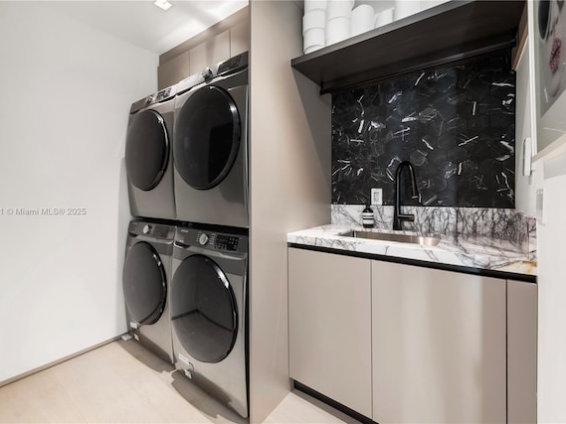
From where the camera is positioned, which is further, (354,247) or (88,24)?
(88,24)

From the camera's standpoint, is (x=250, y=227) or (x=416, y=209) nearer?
(x=250, y=227)

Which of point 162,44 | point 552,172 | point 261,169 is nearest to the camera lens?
point 552,172

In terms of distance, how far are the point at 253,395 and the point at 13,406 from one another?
1404mm

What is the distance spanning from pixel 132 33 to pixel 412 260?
254 cm

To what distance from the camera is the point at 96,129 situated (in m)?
2.16

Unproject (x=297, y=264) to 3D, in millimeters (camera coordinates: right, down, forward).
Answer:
(85, 306, 1648)

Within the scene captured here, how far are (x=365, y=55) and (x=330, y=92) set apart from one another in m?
0.42

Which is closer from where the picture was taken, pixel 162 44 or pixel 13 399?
pixel 13 399

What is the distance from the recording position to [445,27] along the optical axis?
1376 millimetres

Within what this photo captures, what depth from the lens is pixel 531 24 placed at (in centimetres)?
88

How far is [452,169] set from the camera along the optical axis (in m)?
1.74

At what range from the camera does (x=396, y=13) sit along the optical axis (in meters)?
1.46

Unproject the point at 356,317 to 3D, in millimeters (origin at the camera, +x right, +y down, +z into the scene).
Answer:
(369, 531, 1437)

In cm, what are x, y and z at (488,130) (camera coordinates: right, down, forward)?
(115, -46, 161)

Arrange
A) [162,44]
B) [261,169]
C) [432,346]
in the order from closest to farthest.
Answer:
[432,346] < [261,169] < [162,44]

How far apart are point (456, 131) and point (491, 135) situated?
178 millimetres

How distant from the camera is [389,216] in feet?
6.42

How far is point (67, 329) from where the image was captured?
6.65 ft

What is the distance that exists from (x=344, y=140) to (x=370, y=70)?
0.48 meters

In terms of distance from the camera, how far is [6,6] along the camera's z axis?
171cm

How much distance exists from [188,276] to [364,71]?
67.3 inches

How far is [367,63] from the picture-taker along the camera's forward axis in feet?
5.71
